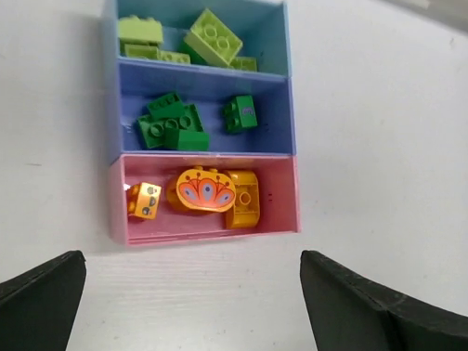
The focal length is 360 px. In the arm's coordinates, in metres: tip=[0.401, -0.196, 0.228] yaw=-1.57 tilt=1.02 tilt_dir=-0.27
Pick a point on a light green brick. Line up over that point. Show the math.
Light green brick: pixel (211, 38)
Spot straight below the gripper: (107, 251)
Gap right in the image ≈ 0.086 m
Gap up in the image ≈ 0.203 m
Image right, in the arm's axes = (cos(yaw), sin(yaw)) = (cos(-1.57), sin(-1.57)) = (0.001, -1.000)
Image up, in the arm's axes = (-sin(yaw), cos(yaw)) = (1.000, 0.001)
Move = gap right · image right + gap up · image up = 0.086 · (0.001, -1.000) + 0.203 · (1.000, 0.001) = (0.203, -0.086) m
Target = tip + move = (0.401, -0.196) + (0.203, -0.086) = (0.604, -0.282) m
Distance to move = √(0.203² + (-0.086)²) = 0.220 m
Lined up to begin with (within 0.02 m)? 0.220 ≥ 0.02, so no
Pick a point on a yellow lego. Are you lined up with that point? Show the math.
Yellow lego: pixel (142, 195)
Spot straight below the gripper: (107, 251)
Gap right in the image ≈ 0.024 m
Gap up in the image ≈ 0.051 m
Image right, in the arm's axes = (cos(yaw), sin(yaw)) = (cos(-1.57), sin(-1.57)) = (0.001, -1.000)
Image up, in the arm's axes = (-sin(yaw), cos(yaw)) = (1.000, 0.001)
Move = gap right · image right + gap up · image up = 0.024 · (0.001, -1.000) + 0.051 · (1.000, 0.001) = (0.051, -0.024) m
Target = tip + move = (0.401, -0.196) + (0.051, -0.024) = (0.452, -0.220) m
Distance to move = √(0.051² + (-0.024)²) = 0.056 m
Lined up (within 0.02 m)? 0.056 ≥ 0.02, so no
